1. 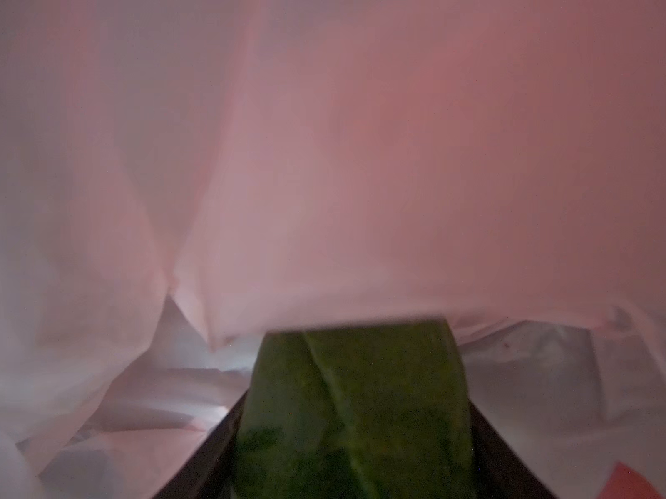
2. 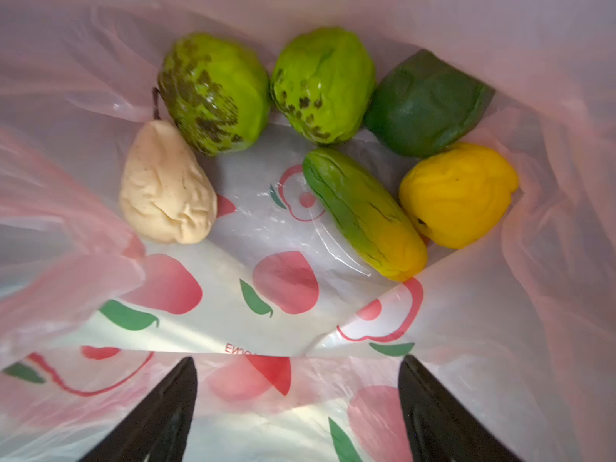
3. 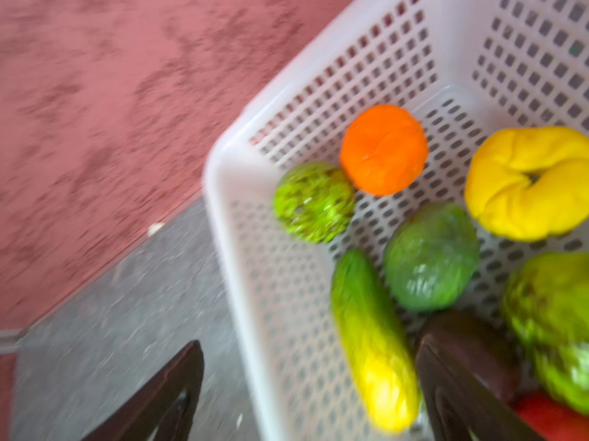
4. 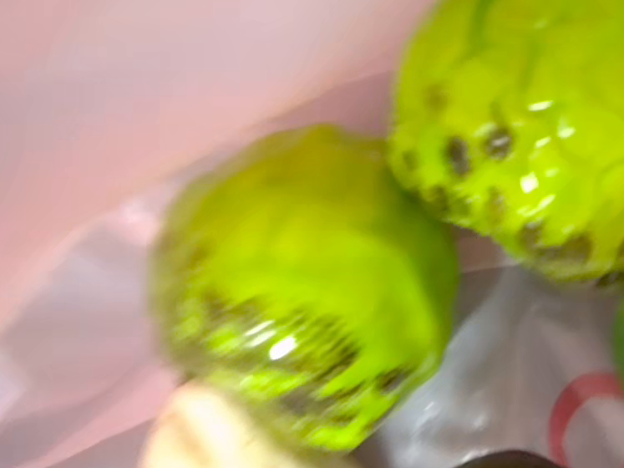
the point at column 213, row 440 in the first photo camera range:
7.3 cm
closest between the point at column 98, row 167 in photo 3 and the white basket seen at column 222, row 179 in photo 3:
The white basket seen at column 222, row 179 in photo 3
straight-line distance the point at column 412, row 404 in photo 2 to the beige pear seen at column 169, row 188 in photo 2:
17.8 cm
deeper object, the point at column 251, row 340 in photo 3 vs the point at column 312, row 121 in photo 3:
The point at column 312, row 121 in photo 3
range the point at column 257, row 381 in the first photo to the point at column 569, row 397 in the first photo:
10.5 cm
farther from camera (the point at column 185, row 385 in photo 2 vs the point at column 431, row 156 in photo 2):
The point at column 431, row 156 in photo 2
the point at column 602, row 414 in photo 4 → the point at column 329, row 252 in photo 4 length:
8.5 cm
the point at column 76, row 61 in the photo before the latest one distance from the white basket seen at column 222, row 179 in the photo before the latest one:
15.4 cm
